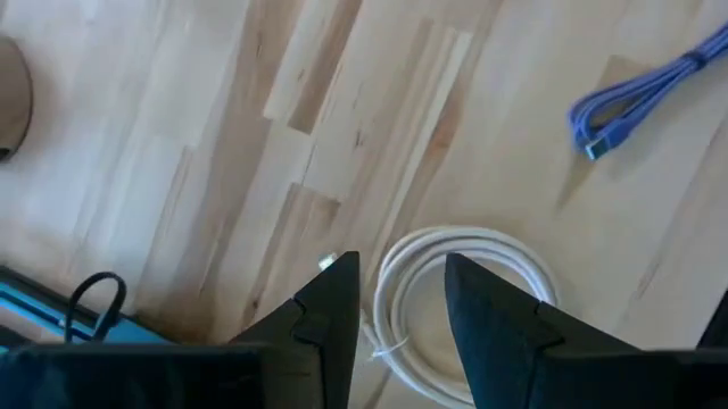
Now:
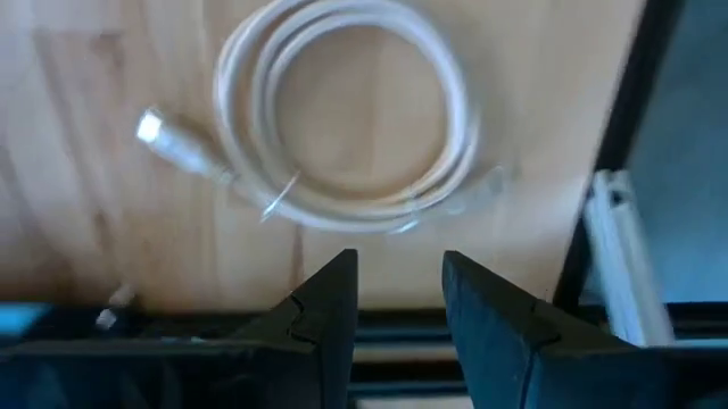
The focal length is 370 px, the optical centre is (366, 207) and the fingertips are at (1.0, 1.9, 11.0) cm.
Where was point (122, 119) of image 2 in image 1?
[311, 247]
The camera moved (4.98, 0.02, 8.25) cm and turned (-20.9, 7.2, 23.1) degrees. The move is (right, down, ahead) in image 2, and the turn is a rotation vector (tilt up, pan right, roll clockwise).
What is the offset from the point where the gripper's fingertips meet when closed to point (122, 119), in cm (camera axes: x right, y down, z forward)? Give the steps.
Same point in image 1: (311, 247)
Lens distortion: small
Without the rotation = (311, 247) rotated by (20.9, -7.2, -23.1) degrees = (255, 142)
Shift in x = 255 − 122 = 133 px
Pixels from centre = 255 − 366 = -111 px
Depth = (focal length × move right − pixels from centre × move ahead) / shift = (370 × 4.98 − (-111) × 8.25) / 133 = (1842.6 − (-915.75)) / 133 = 2758.35 / 133 = 20.7 cm
Right of the camera ≈ -13.8 cm
Down from the camera ≈ -5.0 cm
From the fingertips = (right, down, depth) − fingertips = (-13.8, -5.0, 20.7) − (1.0, 1.9, 11.0) = (-14.8, -6.9, 9.7) cm
Is that point where the fingertips would close? no
